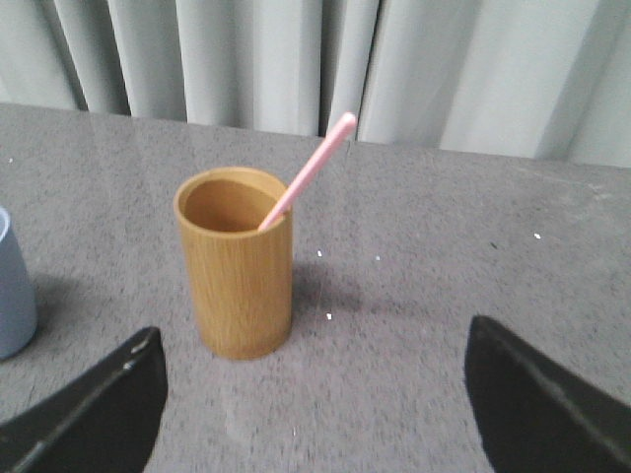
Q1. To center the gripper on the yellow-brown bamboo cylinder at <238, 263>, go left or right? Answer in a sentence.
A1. The yellow-brown bamboo cylinder at <238, 263> is positioned to the gripper's left.

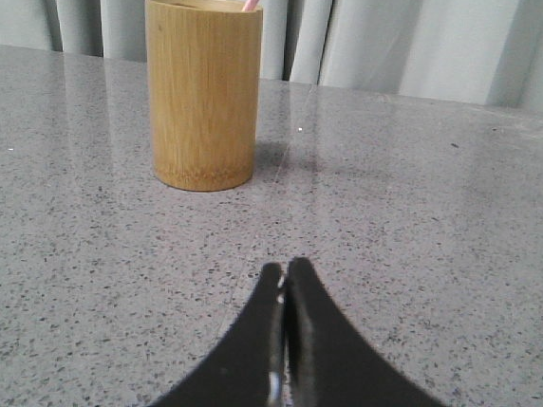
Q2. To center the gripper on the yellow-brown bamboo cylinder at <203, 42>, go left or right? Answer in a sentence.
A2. The yellow-brown bamboo cylinder at <203, 42> is positioned to the gripper's left.

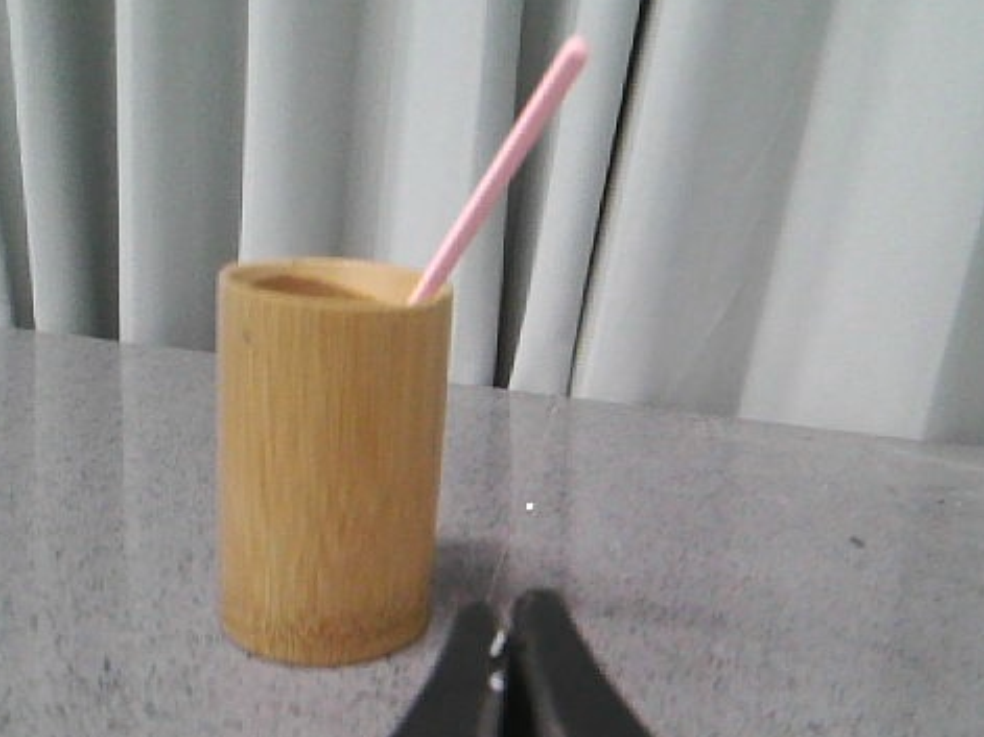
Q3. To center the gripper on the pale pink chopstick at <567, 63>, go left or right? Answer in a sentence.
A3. The pale pink chopstick at <567, 63> is positioned to the gripper's right.

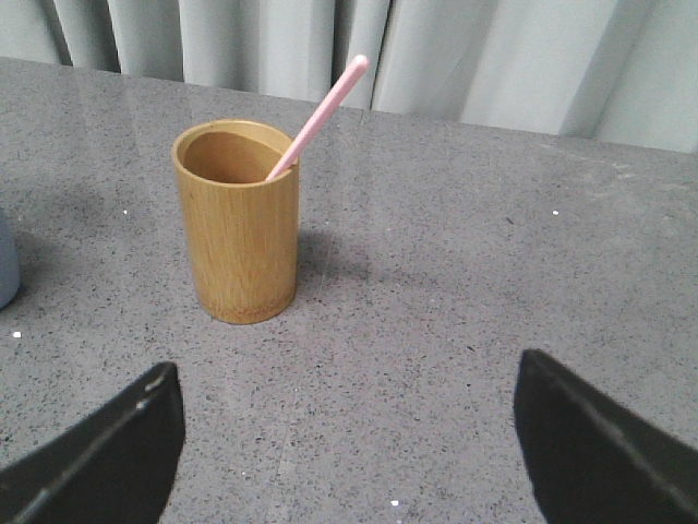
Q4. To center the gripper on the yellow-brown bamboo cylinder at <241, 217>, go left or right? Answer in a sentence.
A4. The yellow-brown bamboo cylinder at <241, 217> is positioned to the gripper's left.

